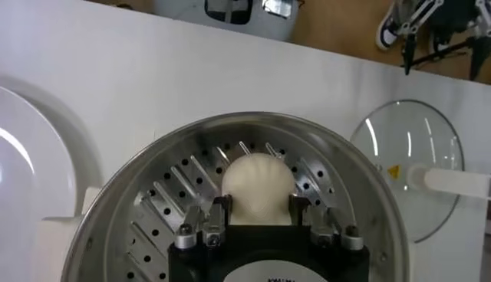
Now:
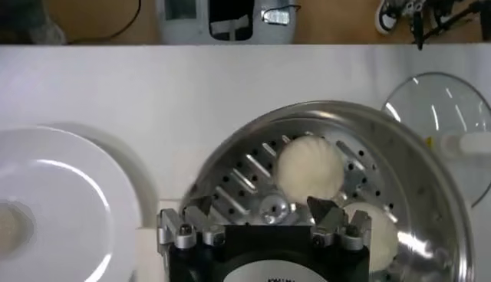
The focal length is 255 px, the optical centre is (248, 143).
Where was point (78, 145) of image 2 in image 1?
[14, 105]
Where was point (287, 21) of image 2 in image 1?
[288, 15]
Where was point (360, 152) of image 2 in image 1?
[320, 172]
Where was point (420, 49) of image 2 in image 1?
[406, 74]
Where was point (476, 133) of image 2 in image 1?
[441, 169]
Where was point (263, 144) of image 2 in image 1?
[216, 146]
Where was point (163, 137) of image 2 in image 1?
[118, 113]
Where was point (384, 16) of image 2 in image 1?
[386, 31]
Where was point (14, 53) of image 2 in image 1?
out of view
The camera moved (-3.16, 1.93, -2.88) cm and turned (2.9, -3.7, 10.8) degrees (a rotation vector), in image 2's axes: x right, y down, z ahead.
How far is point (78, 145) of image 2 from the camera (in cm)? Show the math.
In image 1: (14, 105)
Lens distortion: small
Corrected for the turn = (14, 105) rotated by (-2.9, 3.7, -10.8) degrees = (41, 160)
Disparity in x = 41 - 78 = -37 px
Pixels from centre = 41 - 248 = -207 px
Depth = (focal length × move right - pixels from centre × move ahead) / disparity = (255 × (-3.16) - (-207) × (-2.88)) / (-37) = (-805.8 - 596.16) / (-37) = -1401.96 / (-37) = 37.9 cm
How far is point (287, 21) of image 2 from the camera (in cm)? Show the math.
In image 1: (288, 15)
Lens distortion: small
Corrected for the turn = (288, 15) rotated by (-2.9, 3.7, -10.8) degrees = (281, 23)
Disparity in x = 281 - 287 = -6 px, too small to triangulate
Depth by eye ≈ 104.9 cm
